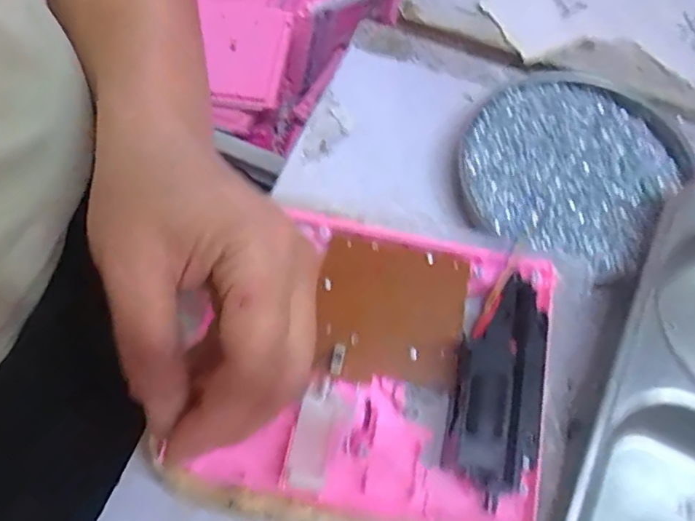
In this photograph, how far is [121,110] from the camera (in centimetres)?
22.5

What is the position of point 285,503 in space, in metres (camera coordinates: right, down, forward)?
(-0.026, 0.104, 0.242)

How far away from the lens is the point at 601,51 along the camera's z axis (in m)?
0.386

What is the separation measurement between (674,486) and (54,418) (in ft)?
1.281

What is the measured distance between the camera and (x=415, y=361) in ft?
0.895

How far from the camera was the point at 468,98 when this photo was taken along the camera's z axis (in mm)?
377

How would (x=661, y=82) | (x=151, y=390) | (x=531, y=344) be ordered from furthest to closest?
(x=661, y=82)
(x=531, y=344)
(x=151, y=390)

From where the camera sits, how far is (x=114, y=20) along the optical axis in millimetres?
272

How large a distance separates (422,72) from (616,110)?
126mm

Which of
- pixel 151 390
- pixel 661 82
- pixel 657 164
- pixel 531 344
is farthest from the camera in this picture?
pixel 661 82

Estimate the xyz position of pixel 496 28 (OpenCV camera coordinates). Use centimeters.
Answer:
(10.1, -15.7, 38.6)

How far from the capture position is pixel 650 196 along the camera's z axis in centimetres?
32.5

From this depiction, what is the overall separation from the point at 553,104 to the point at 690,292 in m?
0.136

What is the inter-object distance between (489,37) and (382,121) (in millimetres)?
97

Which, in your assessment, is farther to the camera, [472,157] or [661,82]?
[661,82]

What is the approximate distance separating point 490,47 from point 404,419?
0.859 feet

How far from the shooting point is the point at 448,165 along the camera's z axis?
1.132 feet

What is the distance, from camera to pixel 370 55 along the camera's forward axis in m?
0.394

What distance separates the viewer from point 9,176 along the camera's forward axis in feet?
0.747

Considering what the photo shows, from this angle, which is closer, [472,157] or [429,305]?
[429,305]

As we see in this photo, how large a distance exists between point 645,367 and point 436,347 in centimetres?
10.1

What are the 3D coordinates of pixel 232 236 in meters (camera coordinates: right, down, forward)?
(-0.038, -0.008, 0.187)

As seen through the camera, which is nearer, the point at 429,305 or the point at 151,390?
the point at 151,390
